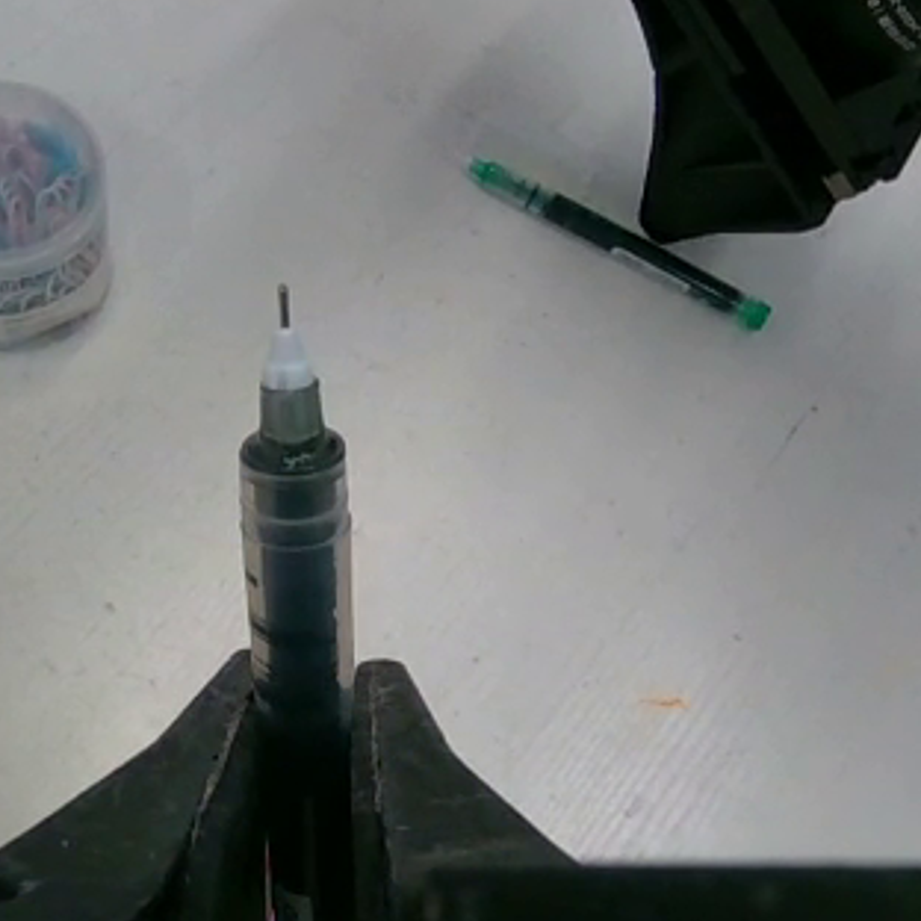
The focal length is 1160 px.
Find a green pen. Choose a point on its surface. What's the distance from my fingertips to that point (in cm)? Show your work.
Where the fingertips would meet: pixel (319, 684), depth ≈ 14.9 cm
Green pen: pixel (538, 202), depth ≈ 40.3 cm
Ahead = object depth - fingertip depth = 40.3 - 14.9 = 25.4 cm
Right of the fingertips ≈ 6.7 cm
Down from the fingertips ≈ -13.9 cm
Total distance = √(ahead² + right² + down²) = √(25.4² + 6.7² + (-13.9)²) = 29.7 cm
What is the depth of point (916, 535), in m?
0.390
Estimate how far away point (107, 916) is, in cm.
6.8
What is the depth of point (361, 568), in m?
0.357
